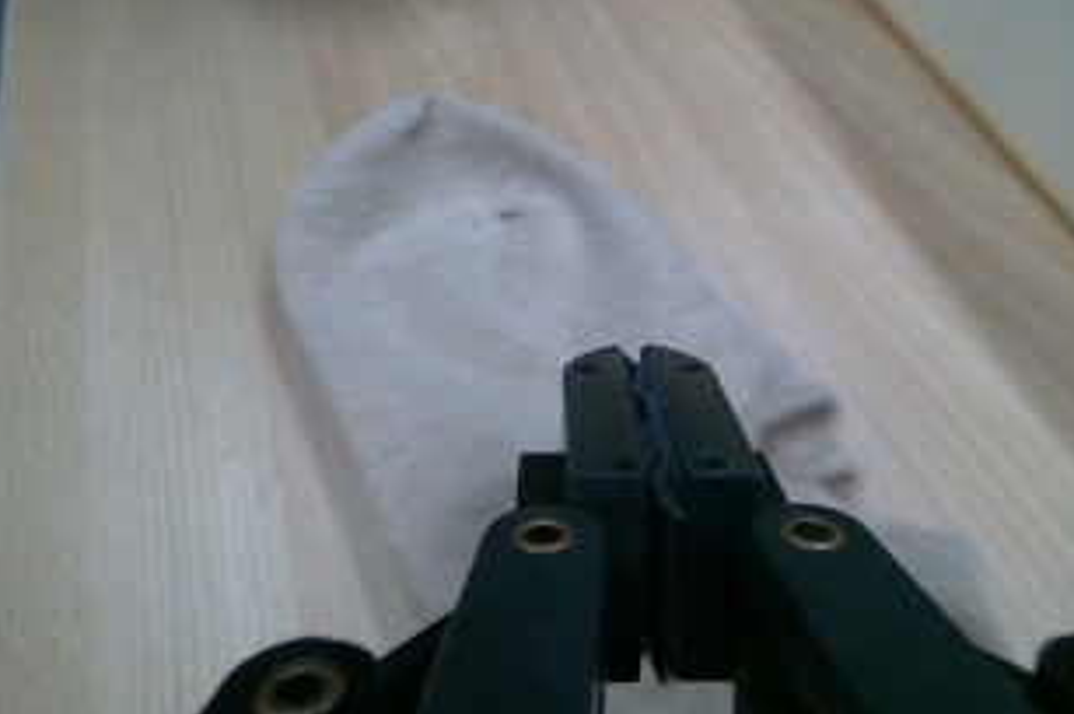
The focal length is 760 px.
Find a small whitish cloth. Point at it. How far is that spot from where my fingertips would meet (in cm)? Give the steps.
Where the fingertips would meet: pixel (629, 401), depth ~ 11.2 cm
Small whitish cloth: pixel (474, 260), depth ~ 17.0 cm
Forward = object depth - fingertip depth = 17.0 - 11.2 = 5.8 cm
Right of the fingertips ~ -3.0 cm
Down from the fingertips ~ -2.8 cm
Total distance = sqrt(forward**2 + right**2 + down**2) = sqrt(5.8**2 + (-3.0)**2 + (-2.8)**2) = 7.1 cm
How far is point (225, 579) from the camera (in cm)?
13.7
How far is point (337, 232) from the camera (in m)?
0.17
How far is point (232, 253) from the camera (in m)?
0.18
